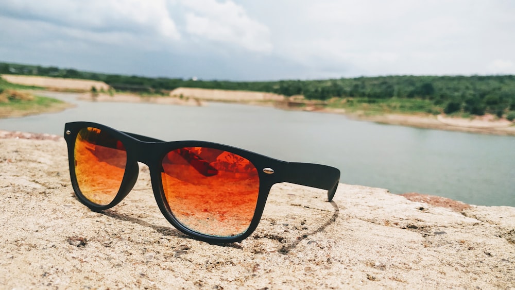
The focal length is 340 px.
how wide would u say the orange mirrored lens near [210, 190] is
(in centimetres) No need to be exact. 5 cm
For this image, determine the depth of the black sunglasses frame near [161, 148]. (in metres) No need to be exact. 0.18 m
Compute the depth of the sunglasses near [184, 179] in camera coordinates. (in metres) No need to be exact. 0.18 m
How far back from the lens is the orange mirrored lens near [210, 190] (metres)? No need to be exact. 0.18 m
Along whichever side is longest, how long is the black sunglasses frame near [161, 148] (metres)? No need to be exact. 0.14 m
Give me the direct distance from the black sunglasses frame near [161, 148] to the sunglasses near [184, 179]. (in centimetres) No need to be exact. 2 cm
